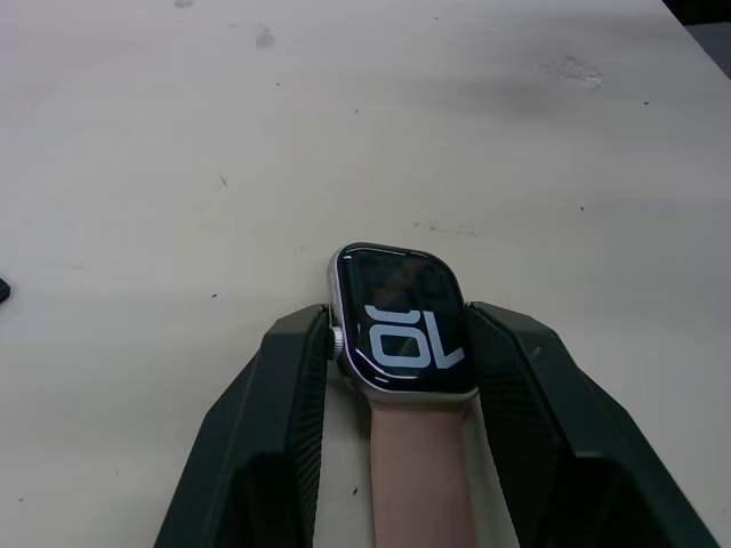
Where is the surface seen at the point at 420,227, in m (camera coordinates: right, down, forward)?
(0.017, -0.014, 0.137)

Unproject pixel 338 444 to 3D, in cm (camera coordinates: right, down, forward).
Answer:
(-0.6, 3.8, 9.9)

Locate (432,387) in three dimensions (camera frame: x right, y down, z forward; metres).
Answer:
(0.013, 0.023, 0.091)

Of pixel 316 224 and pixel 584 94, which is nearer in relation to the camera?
pixel 316 224

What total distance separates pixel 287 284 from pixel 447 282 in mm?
42

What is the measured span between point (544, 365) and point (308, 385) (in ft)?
0.119

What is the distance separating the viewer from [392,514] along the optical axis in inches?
3.26

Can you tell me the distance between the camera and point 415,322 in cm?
9.9

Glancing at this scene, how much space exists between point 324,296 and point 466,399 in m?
0.047

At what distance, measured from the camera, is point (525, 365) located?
0.069 metres

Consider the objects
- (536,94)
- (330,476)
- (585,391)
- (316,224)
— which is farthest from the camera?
(536,94)

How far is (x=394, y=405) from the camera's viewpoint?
0.093 m

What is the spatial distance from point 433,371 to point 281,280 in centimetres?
4.9

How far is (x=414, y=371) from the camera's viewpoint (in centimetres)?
9.2

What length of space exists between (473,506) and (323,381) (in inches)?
1.57

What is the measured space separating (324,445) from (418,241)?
6.4 cm

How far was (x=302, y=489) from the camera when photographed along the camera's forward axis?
0.212ft

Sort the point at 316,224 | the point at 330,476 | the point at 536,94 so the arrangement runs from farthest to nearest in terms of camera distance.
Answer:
the point at 536,94, the point at 316,224, the point at 330,476

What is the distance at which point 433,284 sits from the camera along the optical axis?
0.352ft

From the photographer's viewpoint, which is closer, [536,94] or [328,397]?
[328,397]

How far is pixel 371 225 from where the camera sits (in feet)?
0.446

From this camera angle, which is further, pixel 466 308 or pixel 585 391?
pixel 466 308

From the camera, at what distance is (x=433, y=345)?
9.7 centimetres
